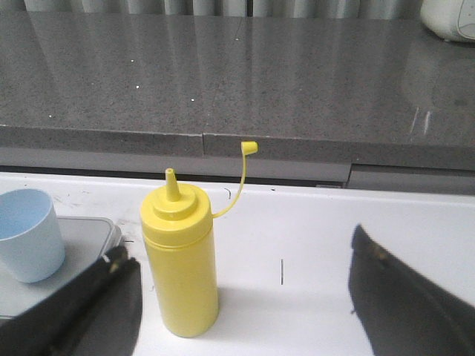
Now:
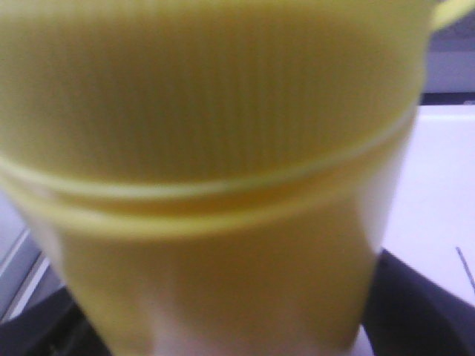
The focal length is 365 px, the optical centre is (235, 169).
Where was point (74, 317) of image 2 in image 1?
on the gripper
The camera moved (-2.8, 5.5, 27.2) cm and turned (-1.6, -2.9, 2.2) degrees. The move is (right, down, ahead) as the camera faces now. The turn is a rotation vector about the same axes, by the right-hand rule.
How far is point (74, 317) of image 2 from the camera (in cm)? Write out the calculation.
Same point in image 1: it moves with the camera, so can't triangulate
Depth by eye ≈ 7.7 cm
